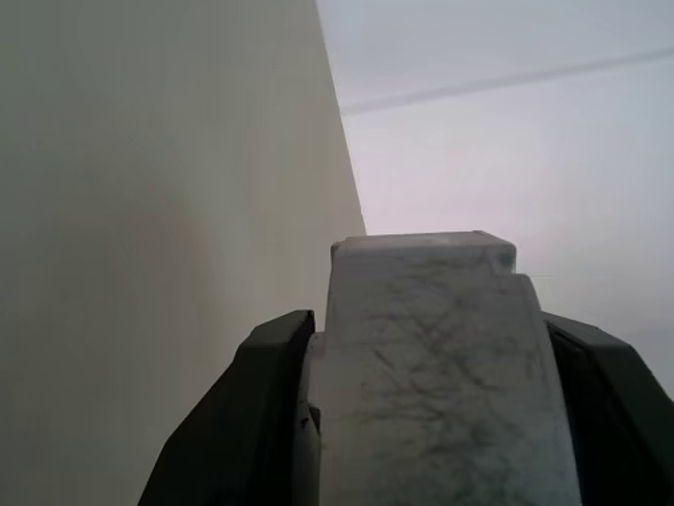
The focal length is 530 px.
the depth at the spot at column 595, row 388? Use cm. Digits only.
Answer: 6.7
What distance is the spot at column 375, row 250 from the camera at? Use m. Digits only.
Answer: 0.086
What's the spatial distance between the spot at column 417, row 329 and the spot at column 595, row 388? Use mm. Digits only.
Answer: 25
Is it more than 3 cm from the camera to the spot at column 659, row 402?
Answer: Yes
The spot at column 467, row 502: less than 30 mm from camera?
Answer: No
